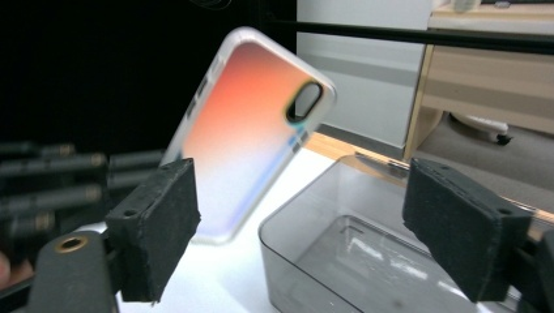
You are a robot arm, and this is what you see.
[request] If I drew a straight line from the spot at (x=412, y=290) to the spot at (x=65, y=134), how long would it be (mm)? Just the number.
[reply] 1196
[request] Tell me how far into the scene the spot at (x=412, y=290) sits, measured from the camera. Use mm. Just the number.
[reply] 295
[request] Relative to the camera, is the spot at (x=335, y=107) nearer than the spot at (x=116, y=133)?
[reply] No.
